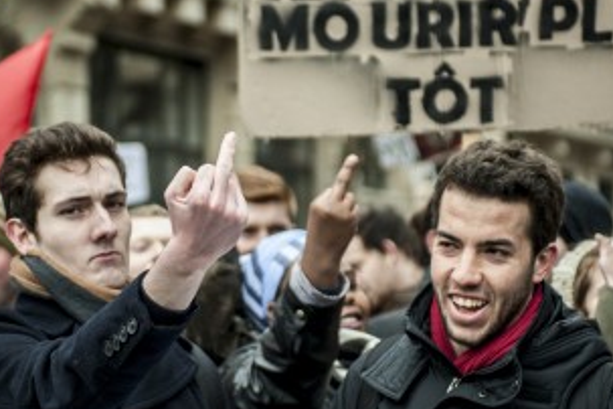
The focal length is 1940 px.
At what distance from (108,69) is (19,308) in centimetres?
1564

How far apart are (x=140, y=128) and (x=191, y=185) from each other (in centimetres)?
1644

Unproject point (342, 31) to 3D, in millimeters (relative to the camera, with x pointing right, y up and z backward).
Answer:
(106, 502, -5621)

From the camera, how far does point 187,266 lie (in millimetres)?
3337

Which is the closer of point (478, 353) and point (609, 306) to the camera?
point (478, 353)

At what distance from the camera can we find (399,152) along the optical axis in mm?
12931

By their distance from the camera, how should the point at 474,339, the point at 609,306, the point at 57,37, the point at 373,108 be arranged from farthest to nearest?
the point at 57,37, the point at 373,108, the point at 609,306, the point at 474,339

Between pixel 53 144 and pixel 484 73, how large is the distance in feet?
6.33

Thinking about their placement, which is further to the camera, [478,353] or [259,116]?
[259,116]

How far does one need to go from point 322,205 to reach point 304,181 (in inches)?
724

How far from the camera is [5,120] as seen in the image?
280 inches

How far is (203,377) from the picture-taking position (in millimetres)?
4058

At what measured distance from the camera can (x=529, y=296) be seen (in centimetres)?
367

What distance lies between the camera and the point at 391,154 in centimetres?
1306

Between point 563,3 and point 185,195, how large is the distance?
2.50m

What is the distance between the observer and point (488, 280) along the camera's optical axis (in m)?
3.61

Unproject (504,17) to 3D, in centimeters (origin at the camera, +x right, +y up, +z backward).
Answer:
(57, 54, -562)

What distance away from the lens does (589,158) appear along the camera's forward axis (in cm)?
3176

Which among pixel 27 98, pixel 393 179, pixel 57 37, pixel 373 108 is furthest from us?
pixel 393 179

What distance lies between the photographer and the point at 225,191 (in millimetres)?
3349

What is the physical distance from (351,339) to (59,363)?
1541 millimetres

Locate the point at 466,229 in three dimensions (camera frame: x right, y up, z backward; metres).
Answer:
(0.30, -0.05, -3.68)
